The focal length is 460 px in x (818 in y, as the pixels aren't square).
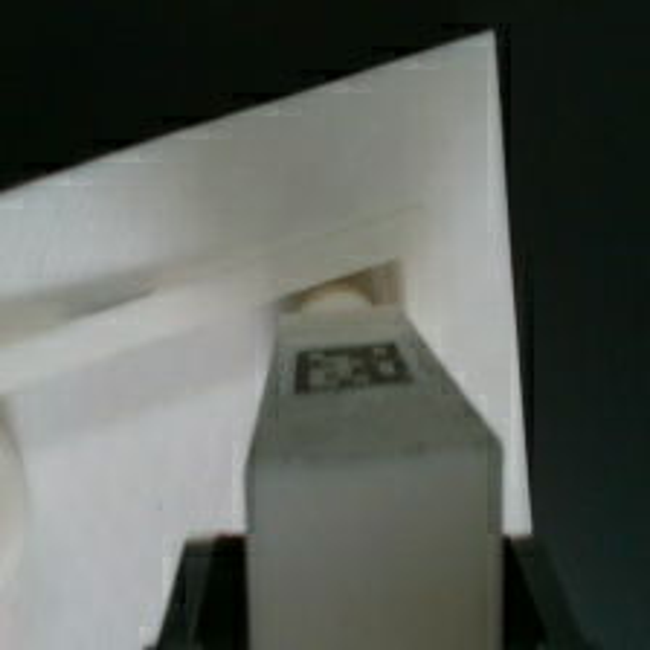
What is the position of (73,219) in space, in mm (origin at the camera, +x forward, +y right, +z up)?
(114, -64, 14)

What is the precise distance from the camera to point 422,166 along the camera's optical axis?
11.1 cm

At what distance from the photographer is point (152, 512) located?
0.149m

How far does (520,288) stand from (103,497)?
13.7 centimetres

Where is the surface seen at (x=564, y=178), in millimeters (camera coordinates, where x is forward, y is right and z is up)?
(137, 70, 24)

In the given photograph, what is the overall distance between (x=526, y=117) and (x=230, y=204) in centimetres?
8.7

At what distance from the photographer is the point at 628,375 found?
0.141 m

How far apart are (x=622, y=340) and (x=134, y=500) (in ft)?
0.510

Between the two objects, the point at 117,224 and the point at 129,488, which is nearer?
the point at 117,224

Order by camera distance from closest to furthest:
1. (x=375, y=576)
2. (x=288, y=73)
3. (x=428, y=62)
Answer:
(x=375, y=576) → (x=428, y=62) → (x=288, y=73)

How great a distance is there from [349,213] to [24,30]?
0.105 m

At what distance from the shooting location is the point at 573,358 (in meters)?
0.141

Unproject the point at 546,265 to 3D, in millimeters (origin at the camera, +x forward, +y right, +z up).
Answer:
(139, 66, 9)

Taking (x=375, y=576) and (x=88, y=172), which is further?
(x=88, y=172)

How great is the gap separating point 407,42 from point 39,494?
0.141 metres

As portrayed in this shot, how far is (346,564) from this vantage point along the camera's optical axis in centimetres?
6.1

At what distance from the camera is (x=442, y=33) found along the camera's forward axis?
134 millimetres

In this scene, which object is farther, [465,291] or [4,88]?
[4,88]

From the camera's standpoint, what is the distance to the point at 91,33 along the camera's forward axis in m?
0.136

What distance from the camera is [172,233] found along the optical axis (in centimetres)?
11.4

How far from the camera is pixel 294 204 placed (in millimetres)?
113

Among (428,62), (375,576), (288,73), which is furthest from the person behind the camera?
(288,73)

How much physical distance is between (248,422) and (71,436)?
0.186ft
